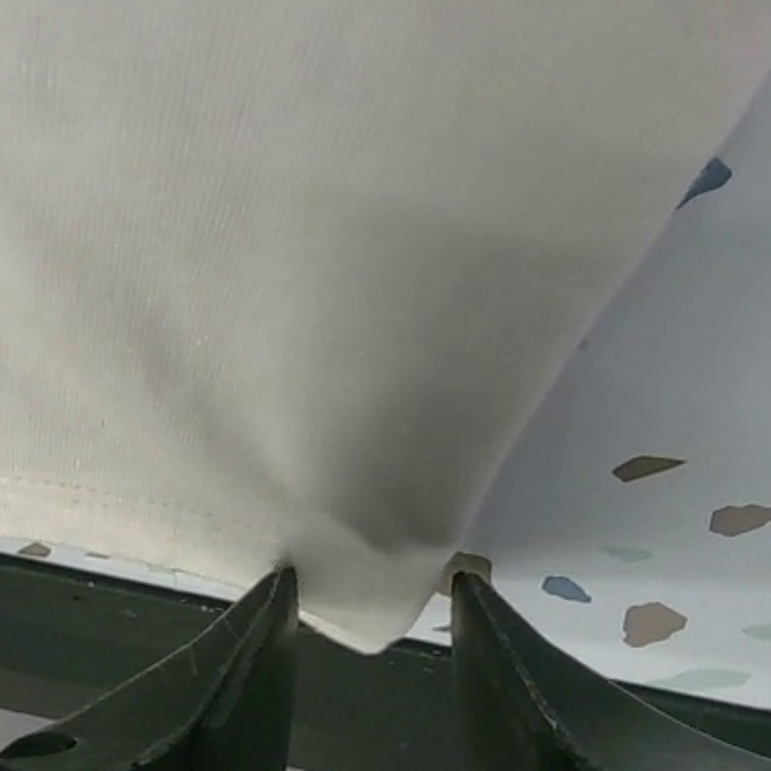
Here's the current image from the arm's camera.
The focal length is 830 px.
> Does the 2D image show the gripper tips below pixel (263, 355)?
Yes.
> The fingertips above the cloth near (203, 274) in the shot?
No.
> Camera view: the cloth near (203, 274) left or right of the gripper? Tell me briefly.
Aligning the TCP with the cloth near (203, 274) requires a shift to the left.
